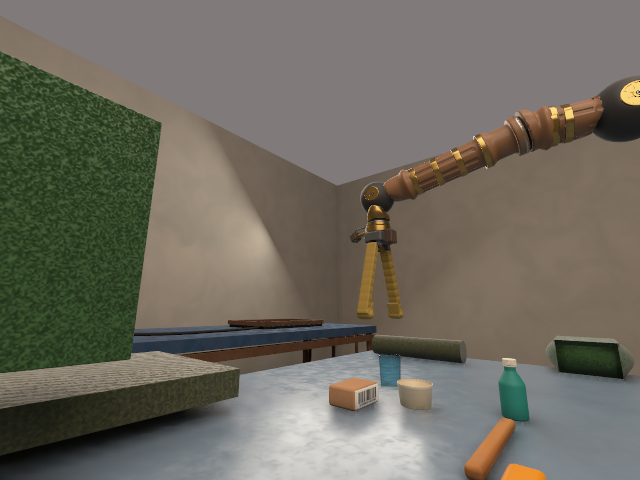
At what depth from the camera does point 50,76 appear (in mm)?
415

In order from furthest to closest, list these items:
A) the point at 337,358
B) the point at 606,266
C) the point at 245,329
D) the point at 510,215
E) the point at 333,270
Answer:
the point at 333,270 > the point at 510,215 > the point at 606,266 > the point at 245,329 > the point at 337,358

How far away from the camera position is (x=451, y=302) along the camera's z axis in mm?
3680

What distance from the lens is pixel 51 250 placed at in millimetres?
392

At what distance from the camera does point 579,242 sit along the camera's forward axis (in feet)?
9.898

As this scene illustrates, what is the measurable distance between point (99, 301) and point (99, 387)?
1.056 ft

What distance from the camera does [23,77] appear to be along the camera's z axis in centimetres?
39.3

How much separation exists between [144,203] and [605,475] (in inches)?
34.22

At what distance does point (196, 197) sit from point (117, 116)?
2868 mm

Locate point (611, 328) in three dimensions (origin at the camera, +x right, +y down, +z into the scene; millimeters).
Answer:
(2611, 793, 2772)

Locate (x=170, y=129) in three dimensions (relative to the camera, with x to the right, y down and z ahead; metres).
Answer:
(-1.472, -1.088, 3.047)

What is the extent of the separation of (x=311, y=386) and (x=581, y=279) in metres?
3.161

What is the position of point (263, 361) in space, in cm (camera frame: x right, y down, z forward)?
(-64.6, 139.0, 354.0)

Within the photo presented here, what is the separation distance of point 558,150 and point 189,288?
158.69 inches

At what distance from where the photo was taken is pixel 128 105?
109.17 inches

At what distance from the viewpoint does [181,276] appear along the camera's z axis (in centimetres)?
293.9

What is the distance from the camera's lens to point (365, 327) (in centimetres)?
258.2

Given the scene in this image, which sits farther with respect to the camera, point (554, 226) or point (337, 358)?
point (554, 226)

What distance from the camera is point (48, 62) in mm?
2365

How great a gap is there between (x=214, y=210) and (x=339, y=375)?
2536mm

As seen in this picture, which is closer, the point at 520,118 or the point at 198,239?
the point at 520,118

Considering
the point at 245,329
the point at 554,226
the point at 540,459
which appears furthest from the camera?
the point at 554,226

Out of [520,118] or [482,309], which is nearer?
[520,118]
